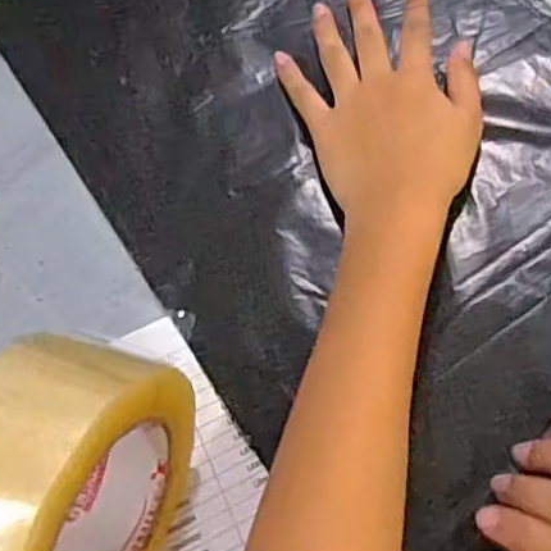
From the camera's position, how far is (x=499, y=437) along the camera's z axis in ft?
1.076

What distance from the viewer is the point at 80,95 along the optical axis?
1.455 ft

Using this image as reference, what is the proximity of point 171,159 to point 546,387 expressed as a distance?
0.232 metres

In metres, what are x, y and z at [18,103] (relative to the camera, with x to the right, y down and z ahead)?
(-0.144, -0.100, 0.452)

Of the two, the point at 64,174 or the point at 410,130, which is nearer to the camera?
the point at 410,130

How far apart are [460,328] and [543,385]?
47mm

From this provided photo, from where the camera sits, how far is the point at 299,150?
40.5cm

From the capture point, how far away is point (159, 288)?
0.392 m

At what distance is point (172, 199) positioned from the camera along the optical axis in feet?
1.342

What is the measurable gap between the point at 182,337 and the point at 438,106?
171mm

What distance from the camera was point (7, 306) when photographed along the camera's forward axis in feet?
1.319

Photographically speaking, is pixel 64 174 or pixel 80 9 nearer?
pixel 64 174

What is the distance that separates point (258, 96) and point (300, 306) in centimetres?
13.0

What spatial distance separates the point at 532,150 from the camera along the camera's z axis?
15.05 inches

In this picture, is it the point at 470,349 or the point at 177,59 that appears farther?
the point at 177,59

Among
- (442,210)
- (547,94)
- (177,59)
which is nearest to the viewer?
(442,210)

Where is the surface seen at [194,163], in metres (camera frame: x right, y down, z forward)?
(-0.043, -0.062, 0.416)

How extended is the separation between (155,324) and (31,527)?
0.153 meters

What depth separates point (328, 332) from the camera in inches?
12.68

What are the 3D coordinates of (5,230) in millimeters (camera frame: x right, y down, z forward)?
(-140, -25, 422)

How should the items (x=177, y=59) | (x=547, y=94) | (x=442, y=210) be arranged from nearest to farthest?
(x=442, y=210), (x=547, y=94), (x=177, y=59)

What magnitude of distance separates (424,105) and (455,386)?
0.458ft

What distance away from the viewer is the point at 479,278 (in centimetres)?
36.1
